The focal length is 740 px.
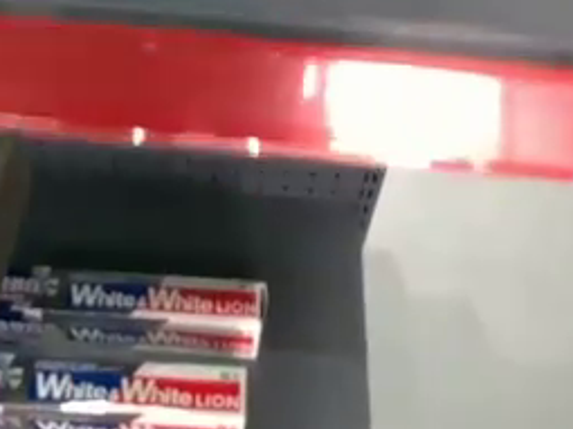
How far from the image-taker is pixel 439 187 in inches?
66.75

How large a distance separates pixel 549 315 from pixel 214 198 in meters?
1.063

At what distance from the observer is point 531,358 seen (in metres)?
1.507

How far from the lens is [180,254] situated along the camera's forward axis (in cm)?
70.3

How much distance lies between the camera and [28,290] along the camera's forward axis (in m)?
0.618

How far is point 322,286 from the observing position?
2.292ft

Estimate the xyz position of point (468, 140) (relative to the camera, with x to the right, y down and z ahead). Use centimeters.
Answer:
(6.6, -2.7, 27.0)

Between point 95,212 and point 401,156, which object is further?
point 95,212

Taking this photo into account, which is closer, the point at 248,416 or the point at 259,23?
the point at 259,23

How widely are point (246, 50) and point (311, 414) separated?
444 millimetres

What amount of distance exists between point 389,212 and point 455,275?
19.7 centimetres

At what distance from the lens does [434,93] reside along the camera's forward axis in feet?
0.858

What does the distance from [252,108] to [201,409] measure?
0.357m

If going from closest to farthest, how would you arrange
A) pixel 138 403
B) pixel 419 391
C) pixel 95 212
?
pixel 138 403, pixel 95 212, pixel 419 391

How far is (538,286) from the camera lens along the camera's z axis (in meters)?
1.605

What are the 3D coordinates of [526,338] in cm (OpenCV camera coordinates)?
(48.8, 25.2, 153.2)

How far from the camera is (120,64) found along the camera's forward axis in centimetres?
25.2

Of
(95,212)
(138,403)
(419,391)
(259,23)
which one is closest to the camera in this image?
(259,23)

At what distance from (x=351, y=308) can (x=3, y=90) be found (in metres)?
0.480

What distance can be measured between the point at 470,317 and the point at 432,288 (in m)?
0.097

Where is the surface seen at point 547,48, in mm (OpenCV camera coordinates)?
(91, -59, 257)

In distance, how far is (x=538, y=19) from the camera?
266 mm
